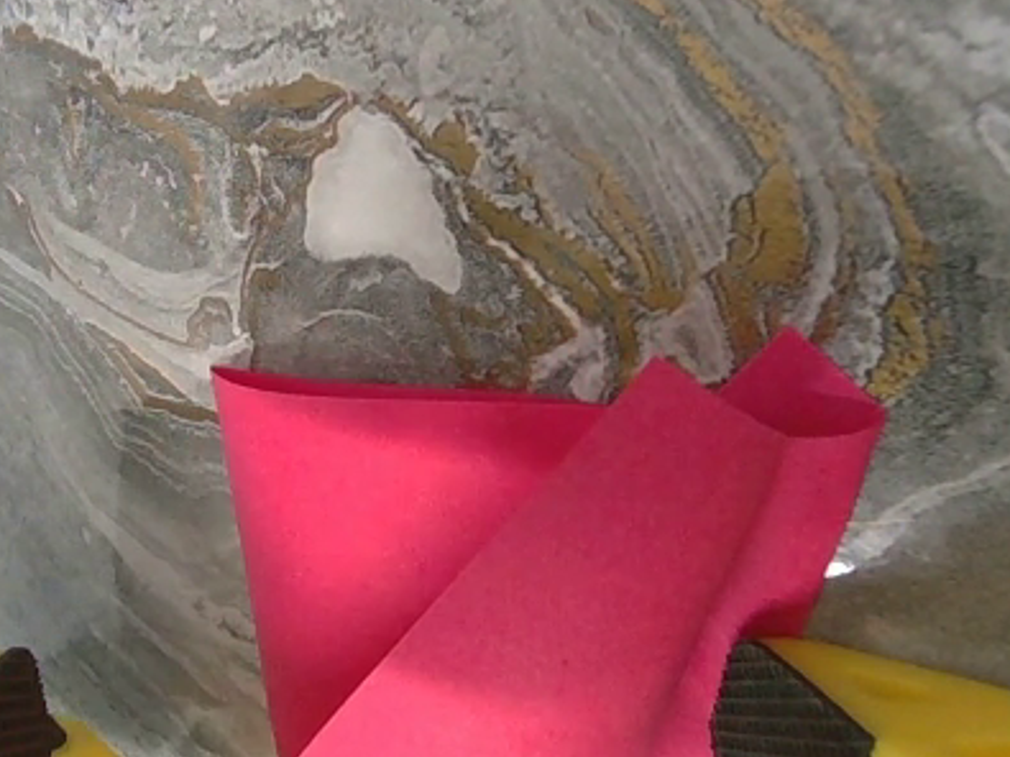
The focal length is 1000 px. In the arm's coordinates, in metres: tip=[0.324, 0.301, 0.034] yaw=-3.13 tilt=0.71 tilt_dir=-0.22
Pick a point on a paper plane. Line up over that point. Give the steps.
Paper plane: at (502, 645)
Where the gripper would land: (425, 661)
Offset right in the image ≈ 0.008 m
Offset up in the image ≈ 0.004 m
Image right, in the arm's axes = (cos(yaw), sin(yaw)) = (cos(-3.13), sin(-3.13)) = (-1.000, -0.012)
Image up, in the arm's axes = (-sin(yaw), cos(yaw)) = (0.012, -1.000)
Move = offset right · image right + offset up · image up = 0.008 · (-1.000, -0.012) + 0.004 · (0.012, -1.000) = (-0.008, -0.004) m
Goal = tip + move = (0.324, 0.301) + (-0.008, -0.004) = (0.316, 0.297) m
Distance to move = √((-0.008)² + (-0.004)²) = 0.009 m
Lined up already (within 0.02 m)? 0.009 < 0.02, so yes
